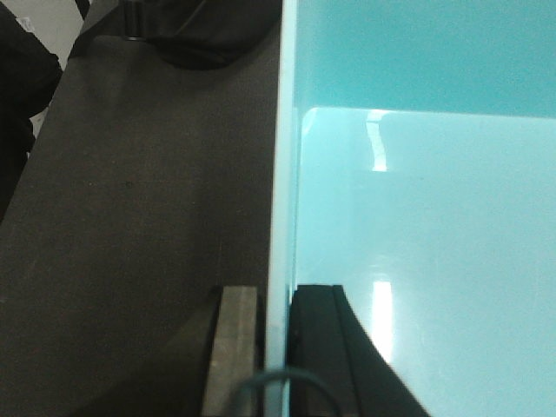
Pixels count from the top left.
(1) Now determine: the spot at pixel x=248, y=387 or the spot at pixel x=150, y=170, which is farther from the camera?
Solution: The spot at pixel x=150, y=170.
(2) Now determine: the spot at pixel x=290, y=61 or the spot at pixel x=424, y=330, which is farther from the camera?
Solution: The spot at pixel x=424, y=330.
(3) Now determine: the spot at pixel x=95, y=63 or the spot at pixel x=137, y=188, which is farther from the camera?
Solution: The spot at pixel x=95, y=63.
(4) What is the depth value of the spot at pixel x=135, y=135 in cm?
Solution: 58.2 cm.
